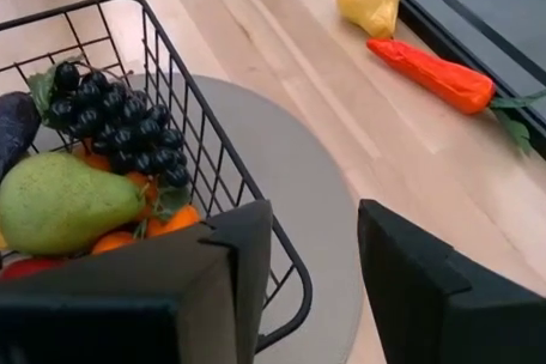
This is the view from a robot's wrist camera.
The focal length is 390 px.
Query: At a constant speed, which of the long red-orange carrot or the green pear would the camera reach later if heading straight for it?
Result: the long red-orange carrot
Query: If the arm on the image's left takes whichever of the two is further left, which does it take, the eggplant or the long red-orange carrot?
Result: the eggplant
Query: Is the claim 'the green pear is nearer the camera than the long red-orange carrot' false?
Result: no
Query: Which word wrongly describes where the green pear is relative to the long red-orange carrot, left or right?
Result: right
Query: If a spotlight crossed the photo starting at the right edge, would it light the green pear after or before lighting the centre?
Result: after
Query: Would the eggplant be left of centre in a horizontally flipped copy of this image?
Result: no
